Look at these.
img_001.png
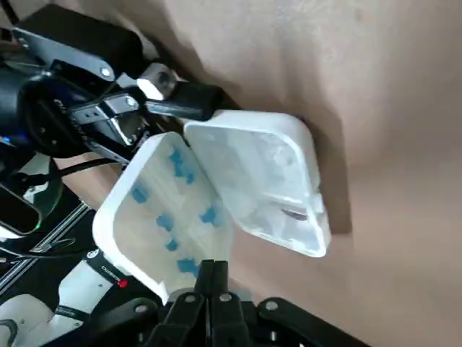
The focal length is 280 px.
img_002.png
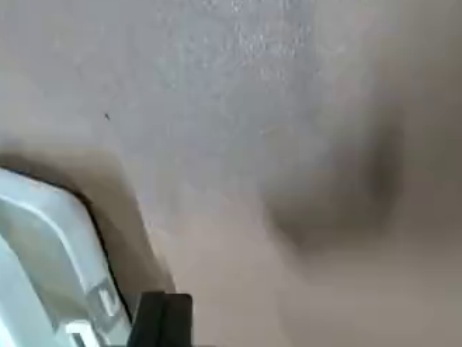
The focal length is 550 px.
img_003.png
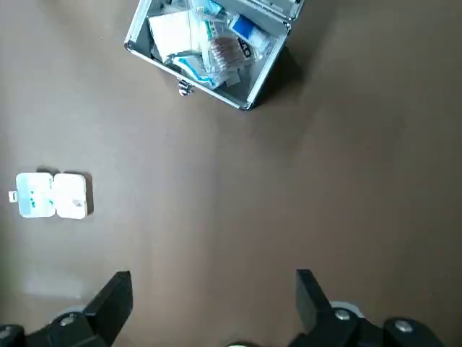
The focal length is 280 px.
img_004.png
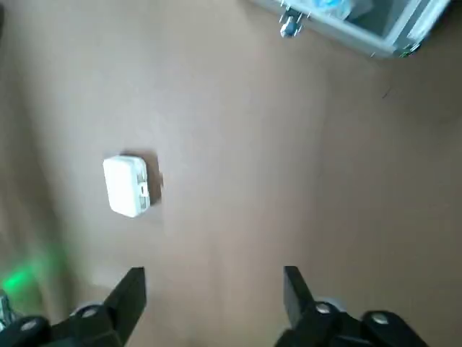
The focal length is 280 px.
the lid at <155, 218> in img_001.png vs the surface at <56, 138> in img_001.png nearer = The lid at <155, 218> in img_001.png
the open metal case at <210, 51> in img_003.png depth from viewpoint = 520 millimeters
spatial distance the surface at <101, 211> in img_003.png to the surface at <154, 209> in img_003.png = 139 millimeters
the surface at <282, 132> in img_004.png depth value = 447 millimeters
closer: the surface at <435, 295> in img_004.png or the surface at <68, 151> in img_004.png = The surface at <435, 295> in img_004.png
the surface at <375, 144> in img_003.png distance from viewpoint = 591 millimeters
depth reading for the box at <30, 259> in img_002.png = 201 millimeters
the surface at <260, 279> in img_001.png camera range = 392 millimeters
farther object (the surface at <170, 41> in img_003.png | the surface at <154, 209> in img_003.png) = The surface at <154, 209> in img_003.png
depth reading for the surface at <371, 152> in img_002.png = 130 millimeters
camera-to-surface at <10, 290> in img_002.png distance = 199 millimeters
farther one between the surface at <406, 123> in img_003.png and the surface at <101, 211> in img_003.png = The surface at <101, 211> in img_003.png
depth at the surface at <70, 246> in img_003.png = 722 millimeters
